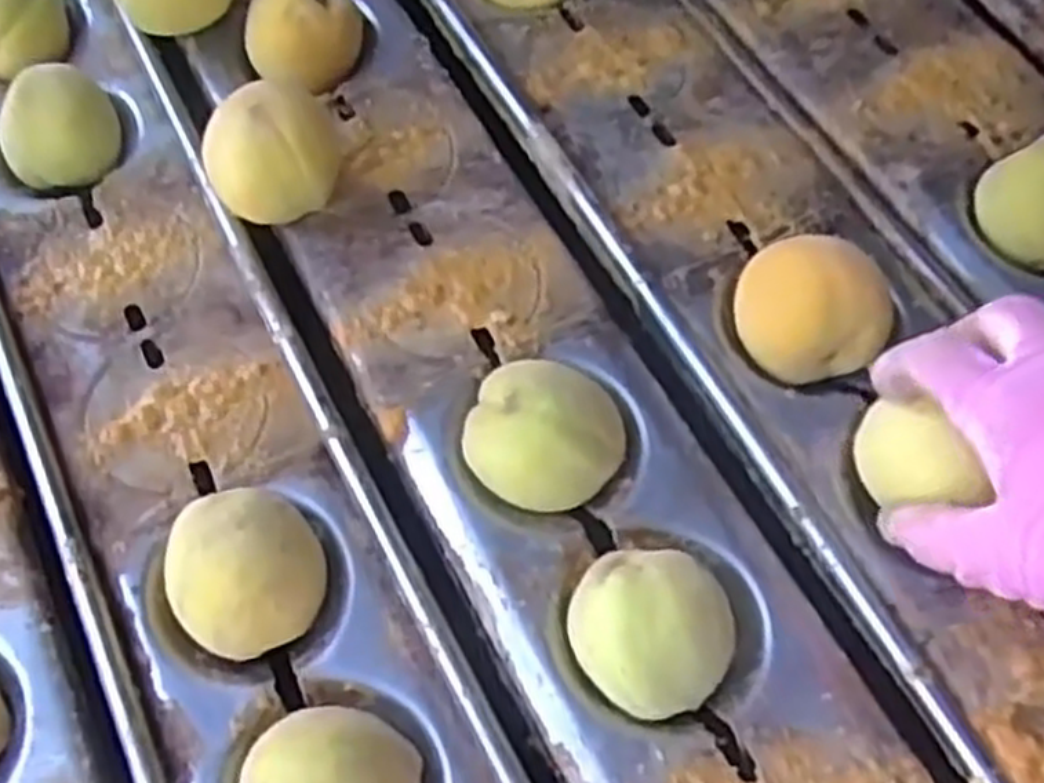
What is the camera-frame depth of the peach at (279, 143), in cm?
51.4
